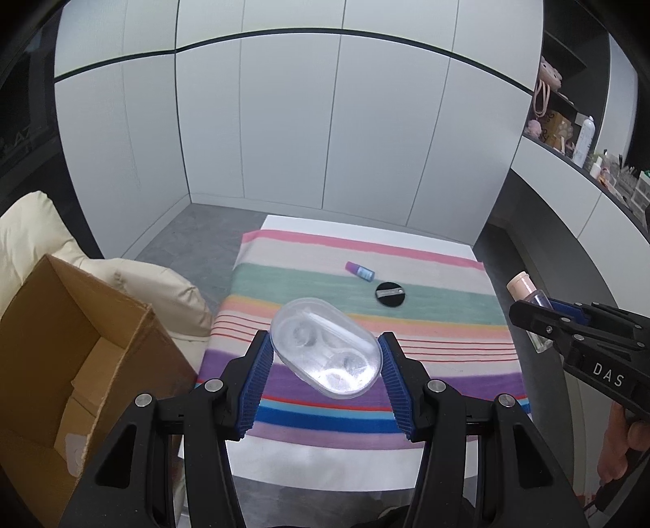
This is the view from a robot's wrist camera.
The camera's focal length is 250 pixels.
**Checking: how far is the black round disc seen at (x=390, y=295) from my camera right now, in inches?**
17

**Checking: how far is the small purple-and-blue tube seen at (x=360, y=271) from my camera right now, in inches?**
18

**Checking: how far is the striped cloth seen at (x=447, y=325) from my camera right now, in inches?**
16

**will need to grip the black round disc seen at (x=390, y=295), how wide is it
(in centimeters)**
6

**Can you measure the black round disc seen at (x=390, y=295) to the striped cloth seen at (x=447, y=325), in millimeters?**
123

